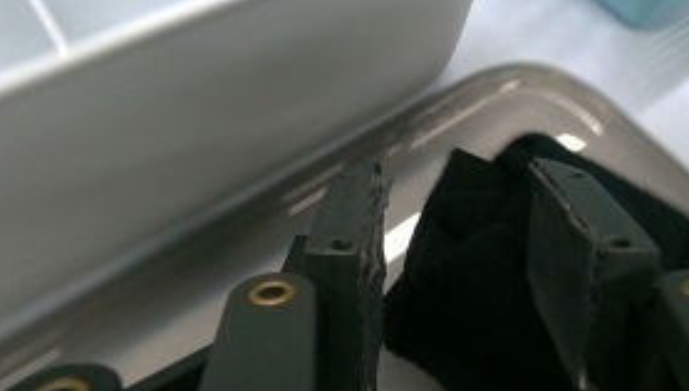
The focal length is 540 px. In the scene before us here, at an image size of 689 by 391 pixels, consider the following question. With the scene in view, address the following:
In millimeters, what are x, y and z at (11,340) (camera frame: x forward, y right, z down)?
(144, -82, 36)

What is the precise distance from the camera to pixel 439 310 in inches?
4.26

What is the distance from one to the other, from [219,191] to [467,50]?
10.8cm

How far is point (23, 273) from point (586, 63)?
192 millimetres

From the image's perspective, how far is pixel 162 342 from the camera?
146 mm

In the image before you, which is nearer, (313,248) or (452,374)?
(313,248)

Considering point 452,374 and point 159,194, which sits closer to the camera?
point 452,374

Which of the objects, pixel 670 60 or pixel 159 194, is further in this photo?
pixel 670 60

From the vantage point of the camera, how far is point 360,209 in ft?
0.28

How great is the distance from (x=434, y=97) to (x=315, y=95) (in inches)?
2.25

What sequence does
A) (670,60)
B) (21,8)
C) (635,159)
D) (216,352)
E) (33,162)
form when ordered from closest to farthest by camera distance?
(216,352)
(33,162)
(21,8)
(635,159)
(670,60)

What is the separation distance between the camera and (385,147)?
6.91 inches

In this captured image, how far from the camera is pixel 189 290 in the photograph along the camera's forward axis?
15.2 centimetres

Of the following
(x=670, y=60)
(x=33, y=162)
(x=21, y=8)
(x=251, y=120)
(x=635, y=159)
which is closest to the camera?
(x=33, y=162)

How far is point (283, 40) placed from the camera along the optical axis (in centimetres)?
11.8

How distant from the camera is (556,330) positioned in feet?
0.28

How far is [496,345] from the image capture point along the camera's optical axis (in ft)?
0.32

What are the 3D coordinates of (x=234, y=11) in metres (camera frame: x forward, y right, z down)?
(0.103, -0.020, -0.035)

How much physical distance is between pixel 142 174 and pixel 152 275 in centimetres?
3.8

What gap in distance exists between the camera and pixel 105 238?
5.45 inches

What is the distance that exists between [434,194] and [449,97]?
0.06m

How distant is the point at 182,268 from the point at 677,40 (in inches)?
8.11

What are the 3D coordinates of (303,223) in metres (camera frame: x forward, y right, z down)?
(0.163, -0.012, 0.008)
